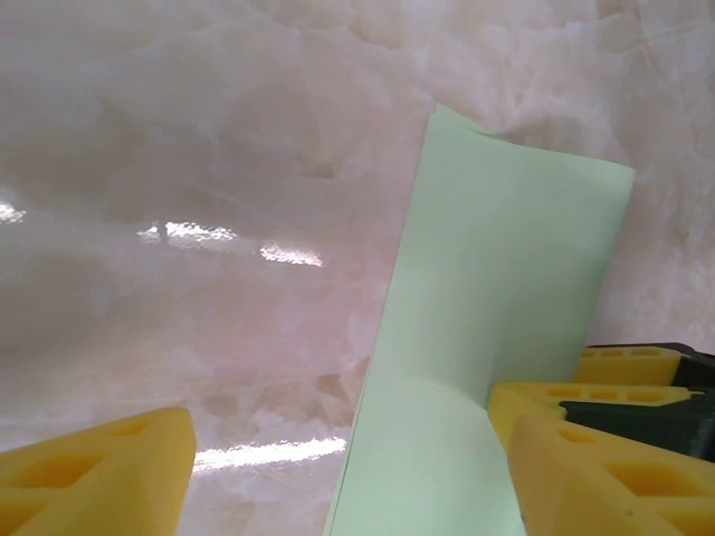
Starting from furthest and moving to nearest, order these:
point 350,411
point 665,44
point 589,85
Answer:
point 665,44 > point 589,85 > point 350,411

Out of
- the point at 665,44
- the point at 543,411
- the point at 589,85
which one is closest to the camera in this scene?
the point at 543,411

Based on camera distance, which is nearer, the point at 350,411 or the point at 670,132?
the point at 350,411

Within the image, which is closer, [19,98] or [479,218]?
[19,98]

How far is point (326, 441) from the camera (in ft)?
0.50

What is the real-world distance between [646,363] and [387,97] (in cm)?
13.3

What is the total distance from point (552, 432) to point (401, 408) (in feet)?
0.30

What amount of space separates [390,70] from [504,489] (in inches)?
7.21

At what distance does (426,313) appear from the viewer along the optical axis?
6.43 inches

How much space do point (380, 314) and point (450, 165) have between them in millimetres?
59

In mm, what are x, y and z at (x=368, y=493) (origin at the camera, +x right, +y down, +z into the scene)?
(7, 83, 165)

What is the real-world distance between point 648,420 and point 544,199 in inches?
3.66

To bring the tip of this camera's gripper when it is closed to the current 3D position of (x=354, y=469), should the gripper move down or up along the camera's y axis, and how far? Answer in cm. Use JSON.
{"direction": "down", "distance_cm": 3.8}

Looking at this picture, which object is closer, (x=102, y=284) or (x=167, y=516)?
(x=167, y=516)

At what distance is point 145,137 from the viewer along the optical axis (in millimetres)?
109

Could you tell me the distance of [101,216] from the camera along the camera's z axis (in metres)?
0.11

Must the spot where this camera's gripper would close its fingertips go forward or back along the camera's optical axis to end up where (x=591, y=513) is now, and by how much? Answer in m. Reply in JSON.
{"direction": "back", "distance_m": 0.030}

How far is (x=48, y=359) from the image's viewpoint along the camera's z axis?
0.11m

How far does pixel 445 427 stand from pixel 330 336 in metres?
0.07

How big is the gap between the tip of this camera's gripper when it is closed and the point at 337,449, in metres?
0.07

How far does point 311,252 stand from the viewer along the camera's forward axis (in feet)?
0.45

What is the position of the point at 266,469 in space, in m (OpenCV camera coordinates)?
(-0.027, 0.064, 0.142)

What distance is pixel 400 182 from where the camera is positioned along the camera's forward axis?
5.89 inches

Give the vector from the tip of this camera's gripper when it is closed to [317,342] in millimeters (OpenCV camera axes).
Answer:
(-11, -11, 50)

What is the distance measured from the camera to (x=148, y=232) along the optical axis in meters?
0.11

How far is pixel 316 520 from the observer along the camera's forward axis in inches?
6.12

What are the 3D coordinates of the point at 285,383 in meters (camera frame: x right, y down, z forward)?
(-0.021, 0.036, 0.140)
